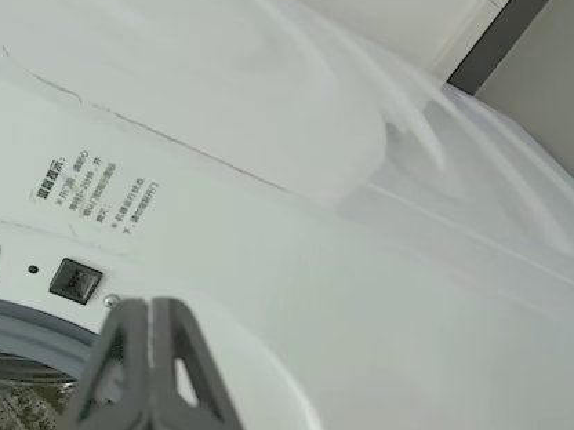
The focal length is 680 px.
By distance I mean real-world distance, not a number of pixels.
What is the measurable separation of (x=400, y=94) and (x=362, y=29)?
27.2 centimetres

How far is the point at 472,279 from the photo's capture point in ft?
1.184

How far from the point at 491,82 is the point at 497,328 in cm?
64.7

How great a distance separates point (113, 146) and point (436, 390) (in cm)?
23.1

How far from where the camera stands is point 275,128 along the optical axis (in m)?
0.377

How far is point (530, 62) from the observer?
91.4 centimetres

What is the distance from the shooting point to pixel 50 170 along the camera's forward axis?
0.282m

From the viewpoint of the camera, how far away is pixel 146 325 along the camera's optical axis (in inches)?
3.82

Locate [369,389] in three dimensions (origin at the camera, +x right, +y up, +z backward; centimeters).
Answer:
(4.4, -9.7, -38.7)

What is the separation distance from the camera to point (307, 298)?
345 millimetres

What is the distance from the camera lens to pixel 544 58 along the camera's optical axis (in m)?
0.897

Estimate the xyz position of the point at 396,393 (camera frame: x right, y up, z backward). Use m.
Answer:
(0.060, -0.100, -0.393)

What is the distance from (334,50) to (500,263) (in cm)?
34.7

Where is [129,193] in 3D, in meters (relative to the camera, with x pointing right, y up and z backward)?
(-0.069, 0.010, -0.296)

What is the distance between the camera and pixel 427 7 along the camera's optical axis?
3.026ft

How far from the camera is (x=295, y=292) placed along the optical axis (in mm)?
342
